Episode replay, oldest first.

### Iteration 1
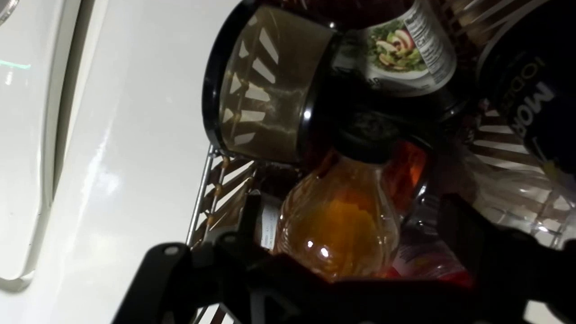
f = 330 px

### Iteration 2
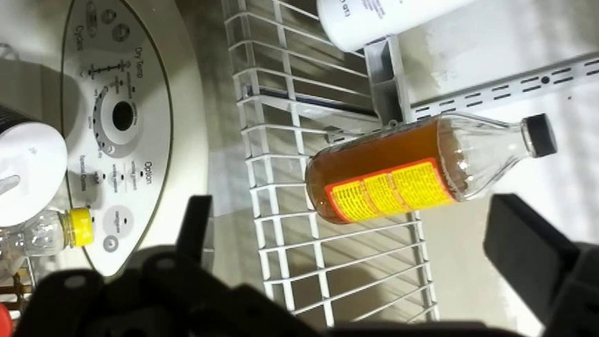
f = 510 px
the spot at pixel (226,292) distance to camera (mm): 97
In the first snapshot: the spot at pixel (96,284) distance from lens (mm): 297
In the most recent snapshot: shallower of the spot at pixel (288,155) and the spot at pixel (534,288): spot at pixel (534,288)
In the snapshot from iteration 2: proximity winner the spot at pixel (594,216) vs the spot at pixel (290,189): spot at pixel (290,189)
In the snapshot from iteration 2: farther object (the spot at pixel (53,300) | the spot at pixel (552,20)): spot at pixel (552,20)
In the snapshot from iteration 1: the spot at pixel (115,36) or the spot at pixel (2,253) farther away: spot at pixel (2,253)
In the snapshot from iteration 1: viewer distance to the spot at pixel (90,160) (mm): 269
